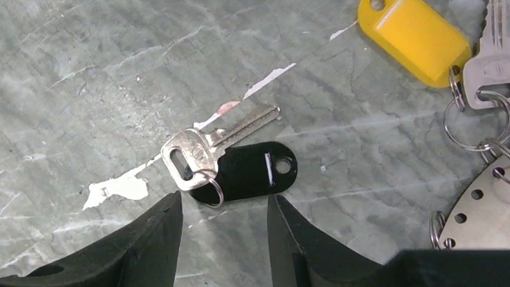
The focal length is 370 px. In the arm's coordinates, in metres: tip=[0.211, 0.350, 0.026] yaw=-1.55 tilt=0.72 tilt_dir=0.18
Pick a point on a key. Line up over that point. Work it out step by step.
Key: at (201, 146)
Where the gripper would land: (230, 196)
Error right in the picture ≈ -0.013 m
Error up in the picture ≈ 0.020 m
Picture right, in the arm's axes = (cos(yaw), sin(yaw)) = (cos(-1.55), sin(-1.55)) = (0.021, -1.000)
Picture up, in the arm's axes = (-sin(yaw), cos(yaw)) = (1.000, 0.021)
Move = error right · picture right + error up · picture up = -0.013 · (0.021, -1.000) + 0.020 · (1.000, 0.021) = (0.020, 0.013) m
New position = tip + move = (0.211, 0.350) + (0.020, 0.013) = (0.231, 0.363) m
Distance to move = √(0.020² + 0.013²) = 0.024 m
Already lined up (within 0.02 m)? 0.024 ≥ 0.02, so no
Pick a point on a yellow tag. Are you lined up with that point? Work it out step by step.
Yellow tag: at (401, 22)
Where the gripper would land: (230, 196)
Error right in the picture ≈ 0.065 m
Error up in the picture ≈ 0.069 m
Picture right, in the arm's axes = (cos(yaw), sin(yaw)) = (cos(-1.55), sin(-1.55)) = (0.021, -1.000)
Picture up, in the arm's axes = (-sin(yaw), cos(yaw)) = (1.000, 0.021)
Move = error right · picture right + error up · picture up = 0.065 · (0.021, -1.000) + 0.069 · (1.000, 0.021) = (0.070, -0.064) m
New position = tip + move = (0.211, 0.350) + (0.070, -0.064) = (0.281, 0.286) m
Distance to move = √(0.070² + (-0.064)²) = 0.095 m
Lined up (within 0.02 m)? 0.095 ≥ 0.02, so no
